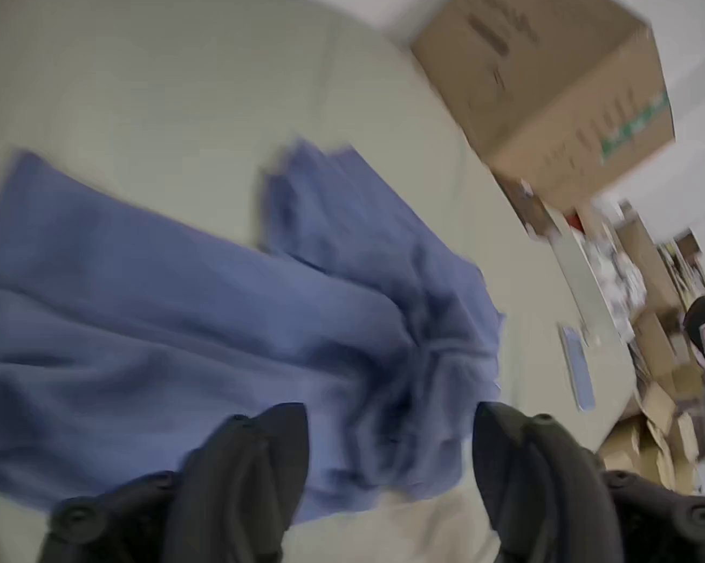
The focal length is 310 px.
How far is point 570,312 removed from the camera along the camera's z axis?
509mm

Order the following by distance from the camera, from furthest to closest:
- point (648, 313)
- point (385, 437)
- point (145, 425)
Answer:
point (648, 313) > point (385, 437) > point (145, 425)

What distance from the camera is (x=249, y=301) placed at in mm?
201

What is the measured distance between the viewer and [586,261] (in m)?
0.542

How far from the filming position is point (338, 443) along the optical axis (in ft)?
0.632

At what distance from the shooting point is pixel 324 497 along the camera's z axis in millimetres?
170

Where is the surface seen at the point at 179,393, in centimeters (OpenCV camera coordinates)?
(-10.4, 6.5, 15.8)

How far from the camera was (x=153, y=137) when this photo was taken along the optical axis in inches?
8.57

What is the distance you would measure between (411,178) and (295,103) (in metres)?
0.182

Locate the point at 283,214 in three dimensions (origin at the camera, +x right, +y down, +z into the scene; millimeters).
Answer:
(-59, -57, 254)

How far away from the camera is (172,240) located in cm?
19.7

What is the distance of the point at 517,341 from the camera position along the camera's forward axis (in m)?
0.355

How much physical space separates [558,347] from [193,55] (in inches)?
26.60

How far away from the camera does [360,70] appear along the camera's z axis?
19.53 inches

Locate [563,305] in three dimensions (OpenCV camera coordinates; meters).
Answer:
(0.408, 0.048, 0.500)

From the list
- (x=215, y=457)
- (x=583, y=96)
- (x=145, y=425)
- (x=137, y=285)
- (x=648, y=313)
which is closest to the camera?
(x=215, y=457)

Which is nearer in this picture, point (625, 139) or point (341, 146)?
point (341, 146)

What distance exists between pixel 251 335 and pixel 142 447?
101mm

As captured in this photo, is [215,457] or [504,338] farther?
[504,338]

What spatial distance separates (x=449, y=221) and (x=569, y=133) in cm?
44.0

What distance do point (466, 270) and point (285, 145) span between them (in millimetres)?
245

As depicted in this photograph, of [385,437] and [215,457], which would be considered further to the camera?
[385,437]

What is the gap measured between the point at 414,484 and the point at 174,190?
29.3 cm
